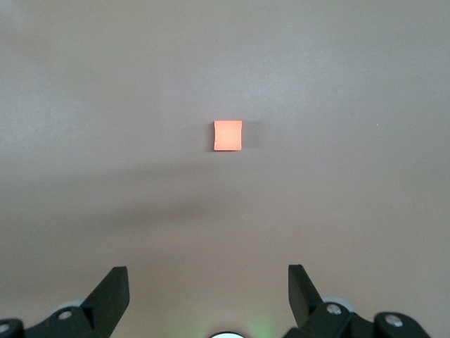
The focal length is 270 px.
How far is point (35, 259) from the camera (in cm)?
69.6
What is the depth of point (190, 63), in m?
0.610
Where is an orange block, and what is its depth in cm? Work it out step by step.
Pixel: (228, 130)
Endpoints: (228, 120), (228, 150)
Apparent size = 150 - 120 = 30 px
Real size: about 6.5 cm
Distance = focal length * real size / apparent size = 270 * 6.5 / 30 = 58.5 cm
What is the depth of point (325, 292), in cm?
71.6
